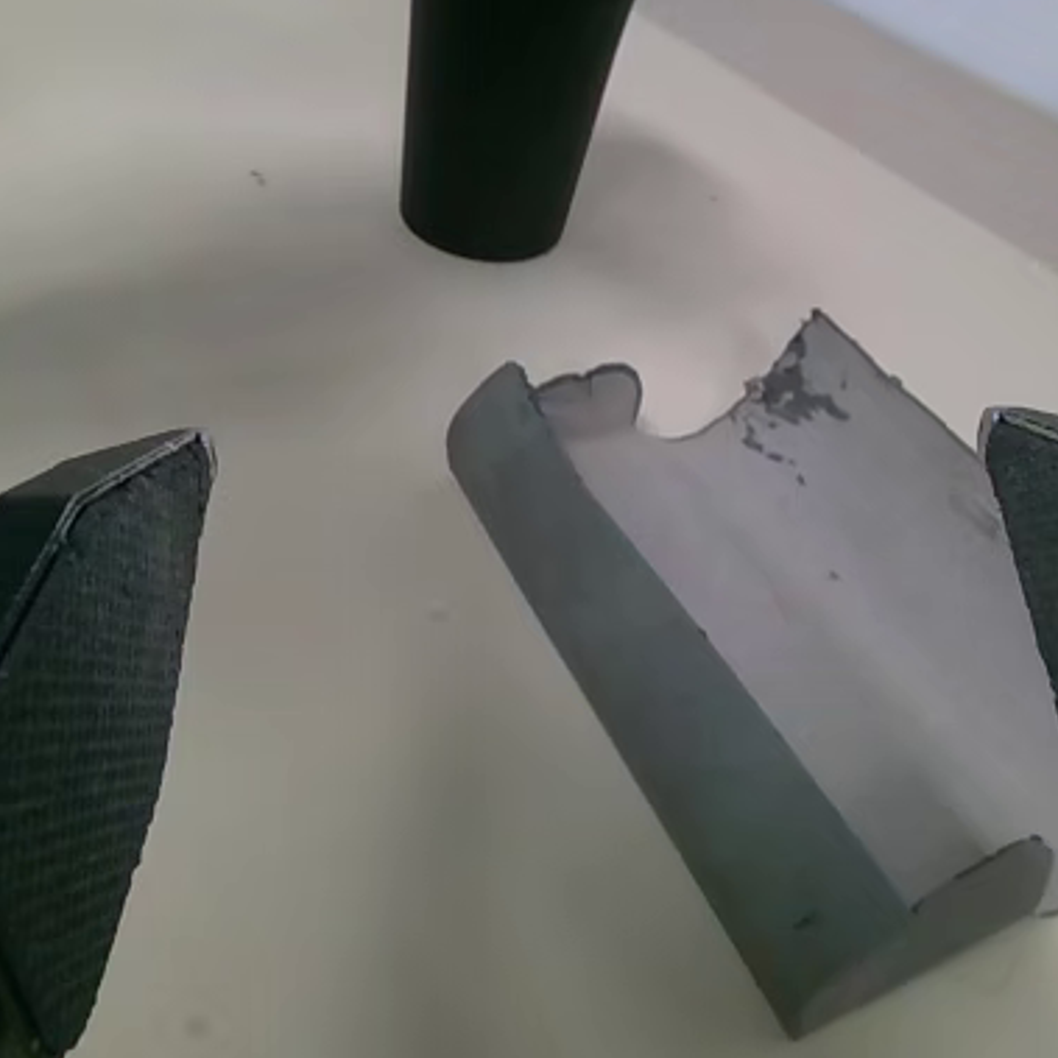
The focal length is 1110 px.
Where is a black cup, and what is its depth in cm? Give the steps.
Pixel: (478, 96)
Endpoints: (412, 56), (613, 62)
Span in pixels = sqrt((613 - 412)^2 + (62 - 56)^2) = 201 px
True span: about 6.3 cm
Depth = focal length * true span / span in pixels = 1110 * 6.3 / 201 = 34.8 cm
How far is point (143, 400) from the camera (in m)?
0.276
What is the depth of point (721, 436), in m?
0.303
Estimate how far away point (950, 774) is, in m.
0.219
